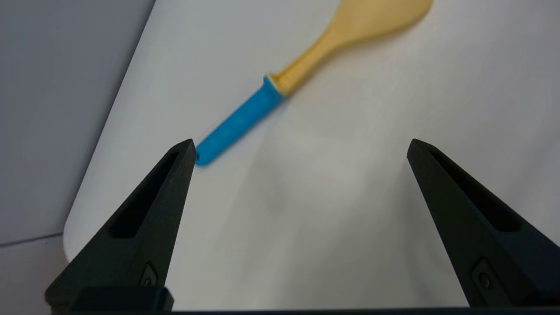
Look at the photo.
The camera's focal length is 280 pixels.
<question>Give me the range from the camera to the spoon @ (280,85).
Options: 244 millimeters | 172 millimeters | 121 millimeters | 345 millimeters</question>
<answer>172 millimeters</answer>
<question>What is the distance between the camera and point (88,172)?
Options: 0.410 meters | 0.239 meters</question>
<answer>0.239 meters</answer>
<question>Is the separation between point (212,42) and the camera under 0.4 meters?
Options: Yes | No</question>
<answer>Yes</answer>
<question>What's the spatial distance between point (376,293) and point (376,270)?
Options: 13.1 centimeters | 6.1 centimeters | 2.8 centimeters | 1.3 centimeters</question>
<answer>1.3 centimeters</answer>
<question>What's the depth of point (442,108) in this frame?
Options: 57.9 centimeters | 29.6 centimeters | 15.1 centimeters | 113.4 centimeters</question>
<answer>15.1 centimeters</answer>
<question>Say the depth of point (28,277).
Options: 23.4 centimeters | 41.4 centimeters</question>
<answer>23.4 centimeters</answer>
